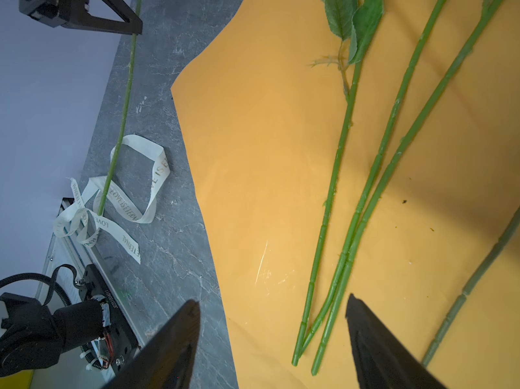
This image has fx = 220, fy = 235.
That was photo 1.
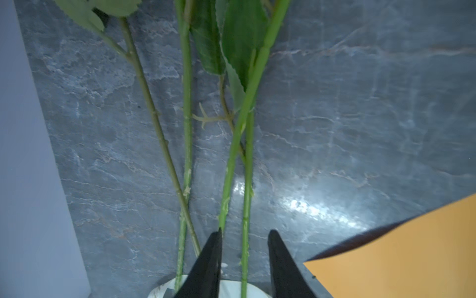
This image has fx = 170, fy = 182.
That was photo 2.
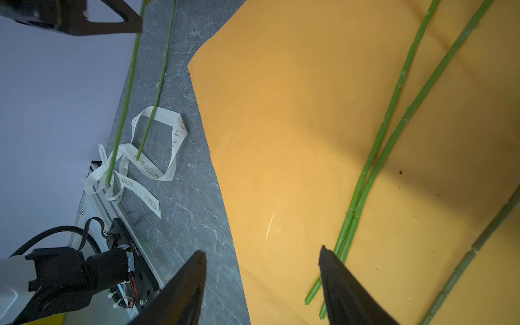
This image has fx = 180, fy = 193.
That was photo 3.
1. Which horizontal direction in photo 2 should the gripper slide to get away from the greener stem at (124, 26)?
right
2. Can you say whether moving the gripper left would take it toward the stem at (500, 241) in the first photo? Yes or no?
no
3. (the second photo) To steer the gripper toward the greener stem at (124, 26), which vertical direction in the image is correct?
up
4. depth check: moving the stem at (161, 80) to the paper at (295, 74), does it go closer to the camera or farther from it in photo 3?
closer
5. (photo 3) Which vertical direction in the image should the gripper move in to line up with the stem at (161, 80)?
up
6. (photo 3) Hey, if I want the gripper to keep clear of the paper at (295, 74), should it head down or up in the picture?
down
